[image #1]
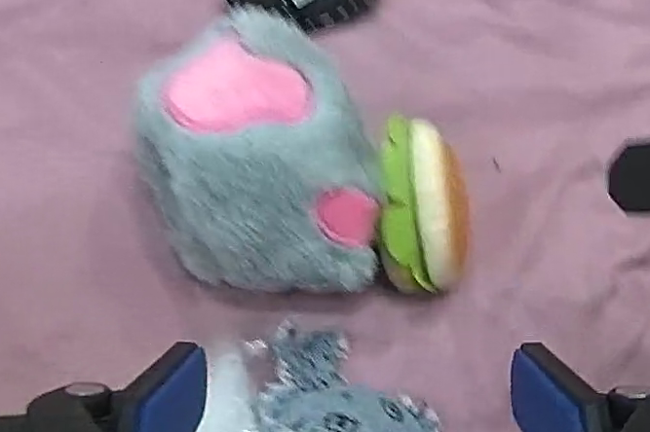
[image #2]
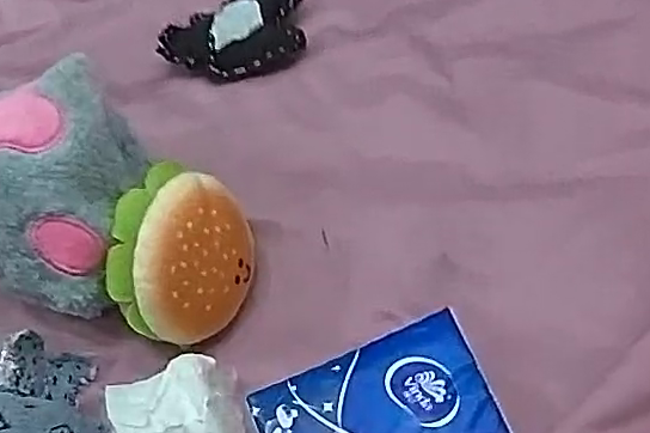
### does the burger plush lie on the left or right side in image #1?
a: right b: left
a

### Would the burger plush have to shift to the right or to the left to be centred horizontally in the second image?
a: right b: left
a

